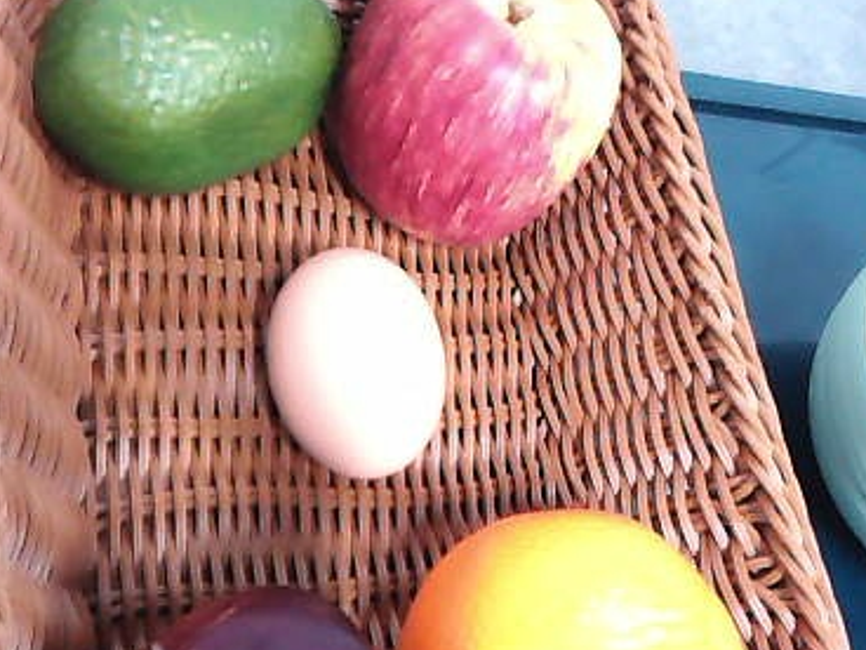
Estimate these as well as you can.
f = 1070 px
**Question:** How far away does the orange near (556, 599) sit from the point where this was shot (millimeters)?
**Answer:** 224 mm.

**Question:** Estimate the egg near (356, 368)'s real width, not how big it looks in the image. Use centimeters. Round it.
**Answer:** 4 cm.

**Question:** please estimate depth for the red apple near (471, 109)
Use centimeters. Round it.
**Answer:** 26 cm.

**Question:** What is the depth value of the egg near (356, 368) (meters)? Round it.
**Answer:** 0.25 m.

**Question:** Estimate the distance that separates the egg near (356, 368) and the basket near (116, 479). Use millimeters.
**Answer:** 63 mm.

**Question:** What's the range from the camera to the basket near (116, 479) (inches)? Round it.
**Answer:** 10 in.

